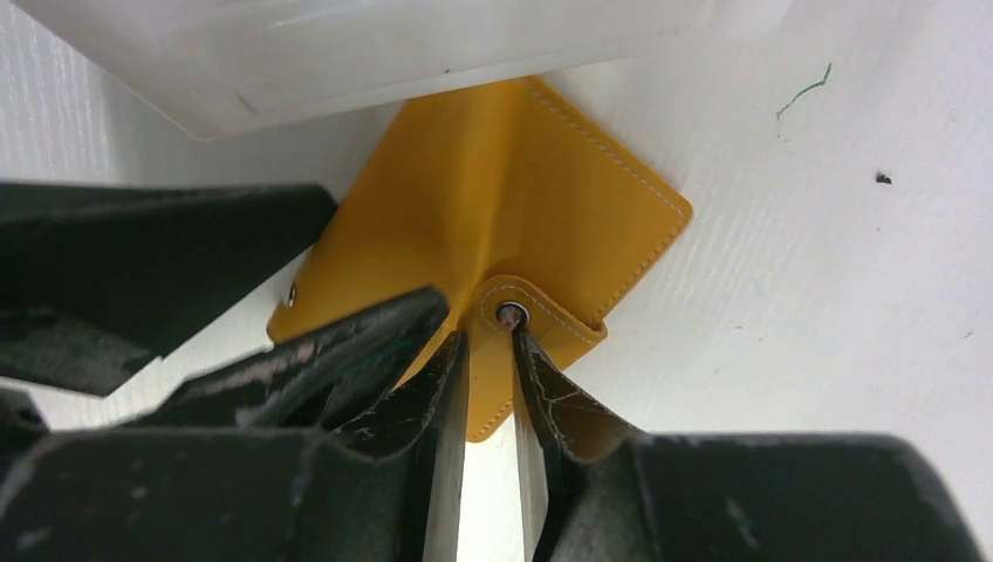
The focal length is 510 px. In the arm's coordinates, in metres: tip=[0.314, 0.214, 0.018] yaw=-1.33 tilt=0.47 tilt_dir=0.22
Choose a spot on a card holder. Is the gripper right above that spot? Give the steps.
Card holder: pixel (492, 200)
Where the gripper would land: (488, 333)
Error right in the picture: about 0.002 m
Error up in the picture: about 0.040 m
Picture right, in the arm's axes = (cos(yaw), sin(yaw)) = (cos(-1.33), sin(-1.33)) = (0.238, -0.971)
Picture up, in the arm's axes = (-sin(yaw), cos(yaw)) = (0.971, 0.238)
Move = error right * picture right + error up * picture up = 0.002 * (0.238, -0.971) + 0.040 * (0.971, 0.238) = (0.039, 0.008) m
Goal = tip + move = (0.314, 0.214) + (0.039, 0.008) = (0.353, 0.222) m
Distance to move = sqrt(0.039^2 + 0.008^2) = 0.040 m
Lined up (within 0.02 m)? 0.040 >= 0.02, so no
